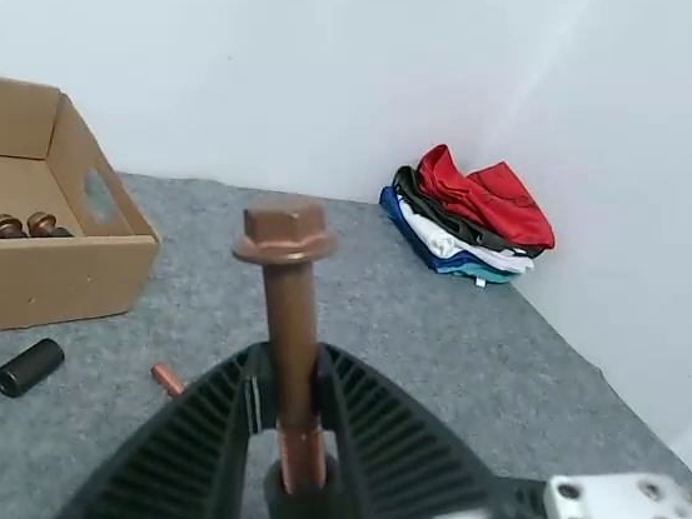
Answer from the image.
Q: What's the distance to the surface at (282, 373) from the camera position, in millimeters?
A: 119 mm
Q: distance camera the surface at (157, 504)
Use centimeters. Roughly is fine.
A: 8 cm
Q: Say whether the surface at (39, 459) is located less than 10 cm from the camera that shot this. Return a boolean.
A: false
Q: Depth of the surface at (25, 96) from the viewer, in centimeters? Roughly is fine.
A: 43 cm
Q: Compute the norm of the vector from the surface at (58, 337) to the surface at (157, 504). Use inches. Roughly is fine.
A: 12 in
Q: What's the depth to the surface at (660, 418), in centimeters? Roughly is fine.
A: 63 cm
